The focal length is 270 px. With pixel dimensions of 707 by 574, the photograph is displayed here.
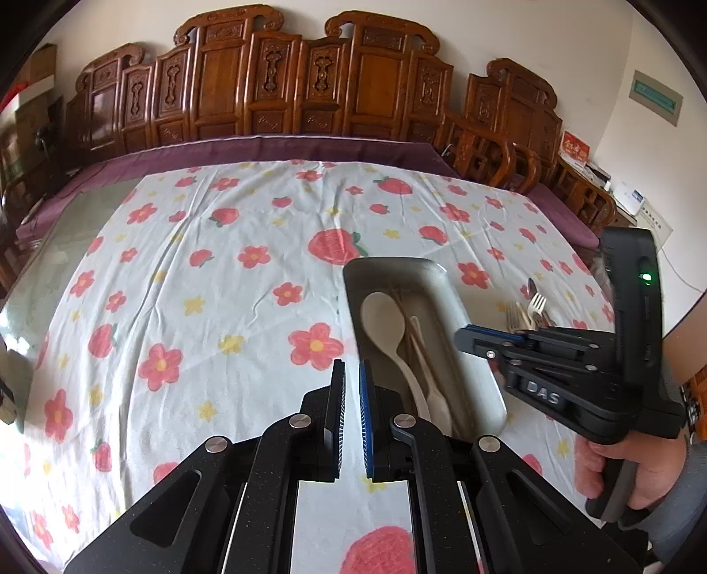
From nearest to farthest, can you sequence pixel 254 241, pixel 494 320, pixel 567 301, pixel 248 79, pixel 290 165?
pixel 494 320 < pixel 254 241 < pixel 567 301 < pixel 290 165 < pixel 248 79

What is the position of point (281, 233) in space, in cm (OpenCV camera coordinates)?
(-10.4, -9.8, 38.0)

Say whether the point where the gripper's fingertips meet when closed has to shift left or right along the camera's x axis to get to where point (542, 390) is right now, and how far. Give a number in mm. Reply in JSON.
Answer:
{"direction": "right", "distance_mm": 101}

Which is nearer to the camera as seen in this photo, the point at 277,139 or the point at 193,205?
the point at 193,205

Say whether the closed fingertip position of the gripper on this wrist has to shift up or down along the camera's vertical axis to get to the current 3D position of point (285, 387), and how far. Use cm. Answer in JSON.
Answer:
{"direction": "down", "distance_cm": 4.7}

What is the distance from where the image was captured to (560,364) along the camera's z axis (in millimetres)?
121

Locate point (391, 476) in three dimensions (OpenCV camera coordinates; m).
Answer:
(0.011, 0.051, 0.066)

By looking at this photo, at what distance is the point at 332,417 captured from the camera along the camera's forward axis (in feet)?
0.277

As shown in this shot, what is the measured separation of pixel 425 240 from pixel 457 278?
8.5 centimetres

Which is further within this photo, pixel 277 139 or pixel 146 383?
pixel 277 139

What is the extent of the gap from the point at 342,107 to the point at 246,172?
2.487ft

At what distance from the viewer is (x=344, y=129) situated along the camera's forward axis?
3.392ft

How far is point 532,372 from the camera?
0.122 meters

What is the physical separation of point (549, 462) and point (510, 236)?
0.439 metres

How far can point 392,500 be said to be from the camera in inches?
7.36

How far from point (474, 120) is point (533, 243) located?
96.5 centimetres

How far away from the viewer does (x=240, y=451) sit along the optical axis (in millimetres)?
70

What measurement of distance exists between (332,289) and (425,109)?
1.157 metres

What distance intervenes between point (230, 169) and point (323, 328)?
1.466 ft

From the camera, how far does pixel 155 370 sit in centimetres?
22.3

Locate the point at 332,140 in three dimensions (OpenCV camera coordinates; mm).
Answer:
(-86, -655, 969)

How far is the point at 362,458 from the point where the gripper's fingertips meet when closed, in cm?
13.1

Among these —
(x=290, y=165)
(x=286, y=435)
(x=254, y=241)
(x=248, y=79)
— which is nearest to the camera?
(x=286, y=435)

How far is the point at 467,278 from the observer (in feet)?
1.243

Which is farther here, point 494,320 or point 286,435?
point 494,320

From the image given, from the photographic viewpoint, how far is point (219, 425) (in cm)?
20.6

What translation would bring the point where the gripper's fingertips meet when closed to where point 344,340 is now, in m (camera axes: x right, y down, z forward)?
(-0.008, 0.006, 0.148)
